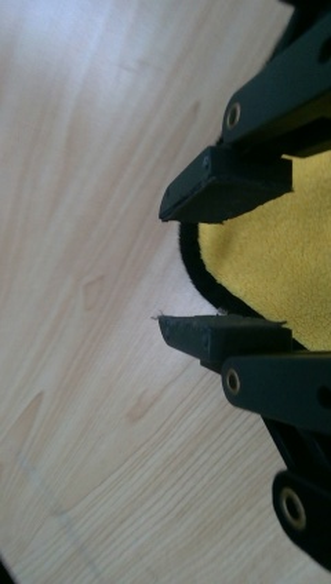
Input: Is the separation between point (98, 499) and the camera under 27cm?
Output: yes
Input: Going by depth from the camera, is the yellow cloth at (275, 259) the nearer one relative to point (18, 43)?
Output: yes
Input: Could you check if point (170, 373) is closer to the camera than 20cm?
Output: yes
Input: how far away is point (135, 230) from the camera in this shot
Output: 14.9cm
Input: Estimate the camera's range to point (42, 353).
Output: 18.4cm
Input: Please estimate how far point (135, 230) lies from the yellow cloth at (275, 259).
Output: 6.8cm
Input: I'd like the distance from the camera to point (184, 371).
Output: 14.2cm
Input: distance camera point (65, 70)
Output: 16.3cm
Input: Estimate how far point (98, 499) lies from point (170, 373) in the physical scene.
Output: 9.2cm
